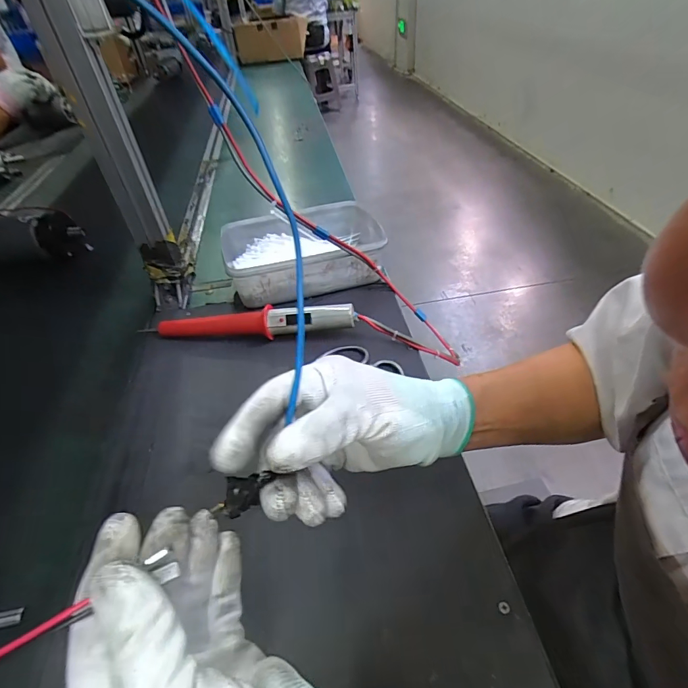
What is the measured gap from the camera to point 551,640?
0.985 feet

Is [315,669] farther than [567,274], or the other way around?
[567,274]

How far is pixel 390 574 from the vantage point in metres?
0.316

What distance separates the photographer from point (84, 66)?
432 mm

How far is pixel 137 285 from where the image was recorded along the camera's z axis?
2.171 feet

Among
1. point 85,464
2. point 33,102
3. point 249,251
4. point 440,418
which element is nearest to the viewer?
point 440,418

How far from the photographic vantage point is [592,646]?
0.930 ft

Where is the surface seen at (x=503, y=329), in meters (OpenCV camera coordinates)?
(0.624, -0.055, 1.589)

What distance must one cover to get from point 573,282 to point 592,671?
5.942ft

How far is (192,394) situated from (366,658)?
308 mm

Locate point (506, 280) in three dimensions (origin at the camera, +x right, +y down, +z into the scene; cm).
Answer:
(74.8, -29.2, 186.6)

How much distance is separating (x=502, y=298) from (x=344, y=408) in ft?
5.526

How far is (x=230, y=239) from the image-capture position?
2.030 feet

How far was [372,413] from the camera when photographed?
0.778 feet

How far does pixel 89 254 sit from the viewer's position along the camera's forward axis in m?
0.754

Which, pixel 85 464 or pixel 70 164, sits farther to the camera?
pixel 70 164

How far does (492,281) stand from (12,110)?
6.306 ft

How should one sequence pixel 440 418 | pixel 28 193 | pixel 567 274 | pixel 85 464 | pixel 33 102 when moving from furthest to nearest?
pixel 567 274
pixel 33 102
pixel 28 193
pixel 85 464
pixel 440 418

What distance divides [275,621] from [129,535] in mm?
154

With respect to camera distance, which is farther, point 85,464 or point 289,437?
point 85,464

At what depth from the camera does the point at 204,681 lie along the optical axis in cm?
15.3

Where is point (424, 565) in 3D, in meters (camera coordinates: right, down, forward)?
(0.063, 0.174, 0.319)

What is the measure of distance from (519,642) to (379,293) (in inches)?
16.37
